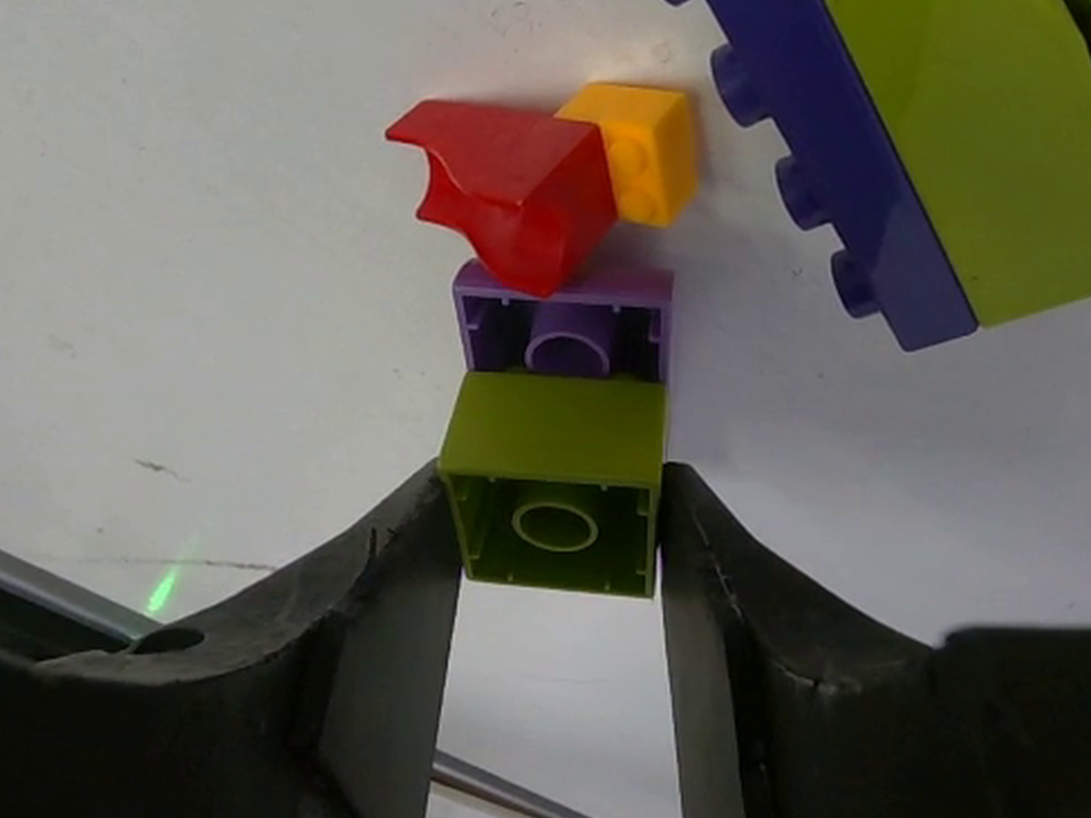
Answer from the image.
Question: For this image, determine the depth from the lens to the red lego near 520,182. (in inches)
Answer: 4.4 inches.

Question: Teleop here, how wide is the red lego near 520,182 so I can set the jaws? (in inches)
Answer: 0.8 inches.

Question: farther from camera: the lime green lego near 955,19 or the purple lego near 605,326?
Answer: The purple lego.

